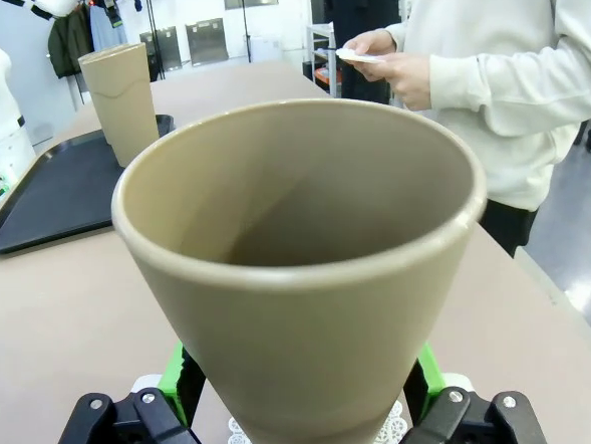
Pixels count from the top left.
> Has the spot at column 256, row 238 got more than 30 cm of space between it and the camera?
No.
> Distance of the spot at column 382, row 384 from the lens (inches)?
3.1 in.
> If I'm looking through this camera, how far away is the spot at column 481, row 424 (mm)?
79 mm.
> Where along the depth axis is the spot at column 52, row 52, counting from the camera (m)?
3.026 m.
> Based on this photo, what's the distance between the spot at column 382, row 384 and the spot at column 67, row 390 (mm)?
227 mm.
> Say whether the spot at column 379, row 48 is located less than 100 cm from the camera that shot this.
Yes.
